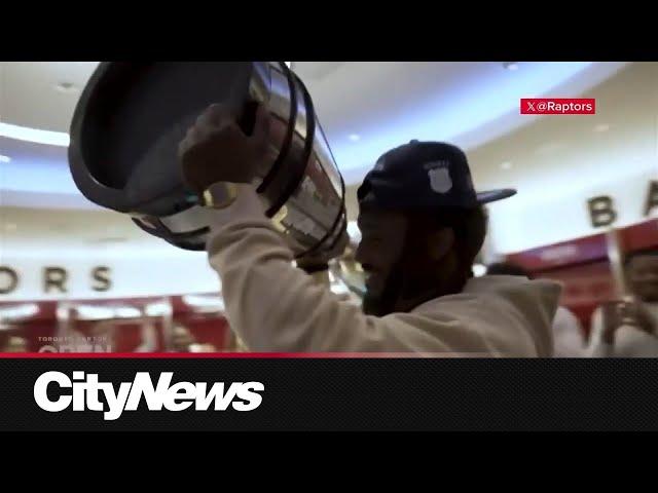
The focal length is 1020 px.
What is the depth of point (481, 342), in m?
1.799
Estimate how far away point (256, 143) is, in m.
1.719
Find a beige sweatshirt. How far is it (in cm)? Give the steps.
Position in the image: (346, 328)
Endpoints: (223, 281), (550, 337)
Size in pixels = sqrt((550 - 223)**2 + (337 - 281)**2) = 332 px
Actual size ~ 54.7 cm
Distance from the camera = focal length * actual size / size in pixels = 1020 * 54.7 / 332 = 168.1 cm
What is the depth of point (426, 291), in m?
1.943
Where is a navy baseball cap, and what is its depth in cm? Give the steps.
Position in the image: (425, 180)
Endpoints: (365, 178), (515, 190)
Size in pixels = sqrt((515 - 365)**2 + (190 - 178)**2) = 150 px
Actual size ~ 28.1 cm
Distance from the camera = focal length * actual size / size in pixels = 1020 * 28.1 / 150 = 191.1 cm
